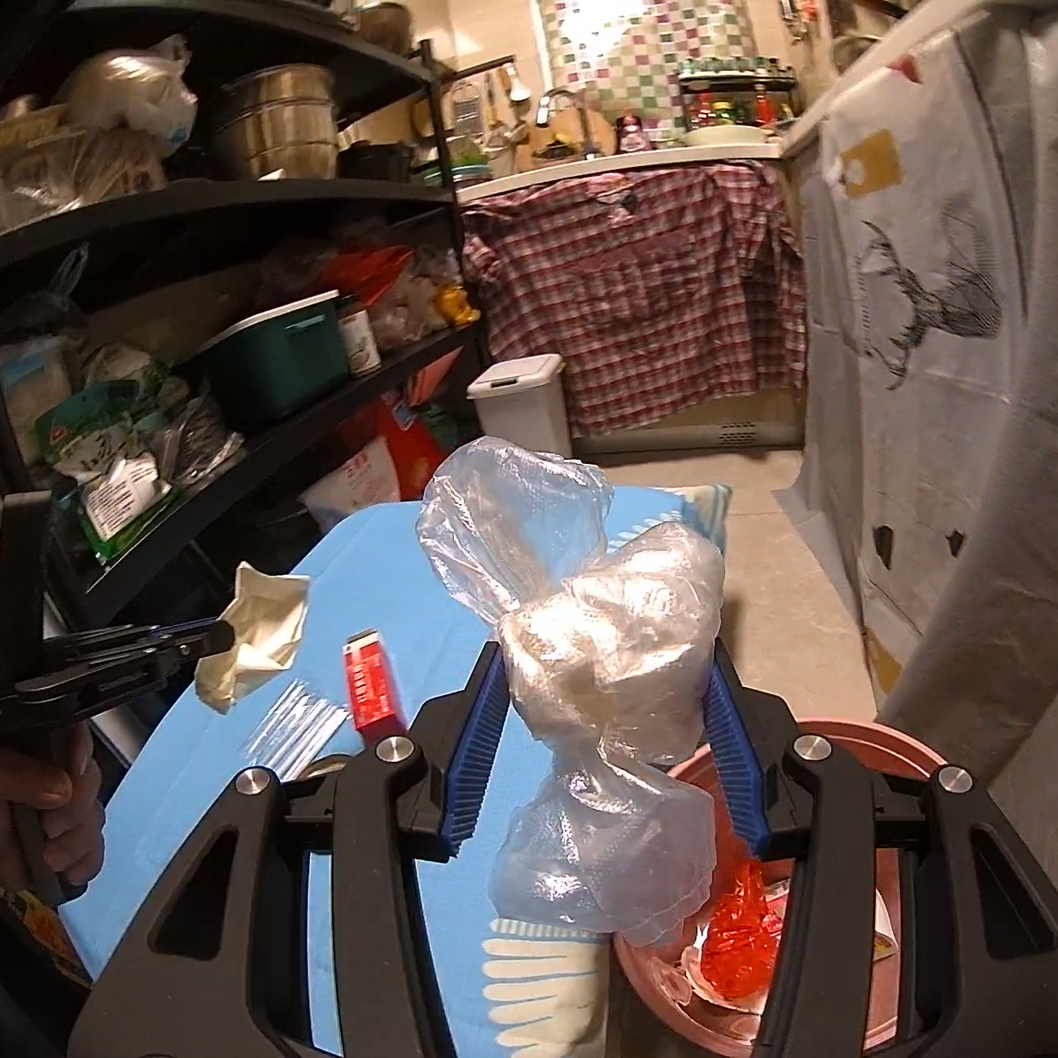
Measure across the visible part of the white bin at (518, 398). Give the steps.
Physical size ~ 20.7 cm
Edges: (478, 413), (564, 405)
Size in the image = sqrt((564 - 478)**2 + (413 - 405)**2) = 86 px
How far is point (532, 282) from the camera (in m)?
1.13
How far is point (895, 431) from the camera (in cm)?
48.1
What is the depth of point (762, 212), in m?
0.93
